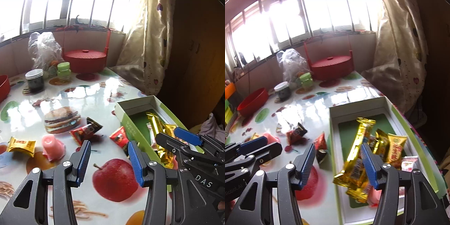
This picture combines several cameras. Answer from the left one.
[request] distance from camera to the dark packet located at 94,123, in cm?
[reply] It's 21.7 centimetres away.
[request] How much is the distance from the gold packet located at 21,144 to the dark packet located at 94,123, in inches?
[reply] My estimate is 6.4 inches.
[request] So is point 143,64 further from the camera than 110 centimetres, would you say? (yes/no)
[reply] no
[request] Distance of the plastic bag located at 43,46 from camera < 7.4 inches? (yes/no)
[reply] no
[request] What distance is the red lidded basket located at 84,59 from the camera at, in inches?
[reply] 15.6 inches, roughly.
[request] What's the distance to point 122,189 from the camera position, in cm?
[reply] That's 15.0 centimetres.
